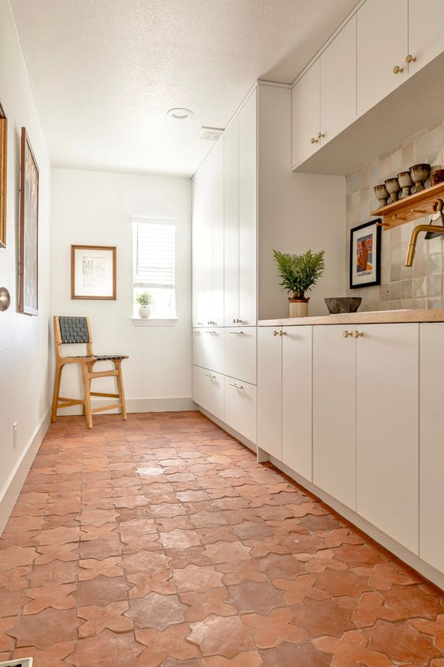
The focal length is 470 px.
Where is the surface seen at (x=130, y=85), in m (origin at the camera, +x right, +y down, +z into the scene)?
(-0.59, -1.61, 3.06)

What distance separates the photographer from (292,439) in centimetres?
247

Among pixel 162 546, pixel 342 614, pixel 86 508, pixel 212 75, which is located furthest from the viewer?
pixel 212 75

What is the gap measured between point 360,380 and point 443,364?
18.6 inches

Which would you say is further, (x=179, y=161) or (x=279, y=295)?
(x=179, y=161)

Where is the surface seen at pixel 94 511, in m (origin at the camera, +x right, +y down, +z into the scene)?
(-0.58, 0.81, 2.15)

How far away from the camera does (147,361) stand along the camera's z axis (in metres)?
4.93

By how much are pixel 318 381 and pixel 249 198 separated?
4.91 feet

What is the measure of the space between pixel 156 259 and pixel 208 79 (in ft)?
7.37

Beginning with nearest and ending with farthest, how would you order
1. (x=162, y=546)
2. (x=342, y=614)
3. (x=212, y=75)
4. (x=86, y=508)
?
1. (x=342, y=614)
2. (x=162, y=546)
3. (x=86, y=508)
4. (x=212, y=75)

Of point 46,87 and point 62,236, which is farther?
point 62,236

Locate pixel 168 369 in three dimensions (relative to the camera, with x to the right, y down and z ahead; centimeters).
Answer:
(-56, 38, 498)

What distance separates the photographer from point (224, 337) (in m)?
3.71

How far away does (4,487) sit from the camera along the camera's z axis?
204cm

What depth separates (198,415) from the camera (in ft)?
15.3

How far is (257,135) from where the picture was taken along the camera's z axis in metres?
2.99

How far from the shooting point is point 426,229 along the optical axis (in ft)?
5.82

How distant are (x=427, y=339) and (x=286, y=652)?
0.95m

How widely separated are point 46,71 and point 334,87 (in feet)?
5.81

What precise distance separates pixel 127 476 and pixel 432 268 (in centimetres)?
195

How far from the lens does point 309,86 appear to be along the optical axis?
280 cm

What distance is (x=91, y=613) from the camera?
1366mm

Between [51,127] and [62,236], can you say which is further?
[62,236]
